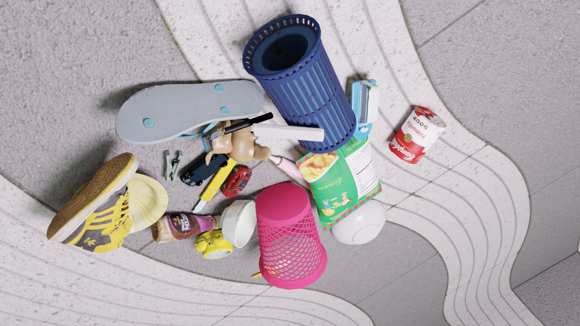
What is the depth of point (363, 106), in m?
0.852
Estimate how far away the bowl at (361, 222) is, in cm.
123.7
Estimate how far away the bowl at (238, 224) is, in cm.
99.6
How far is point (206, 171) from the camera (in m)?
0.860
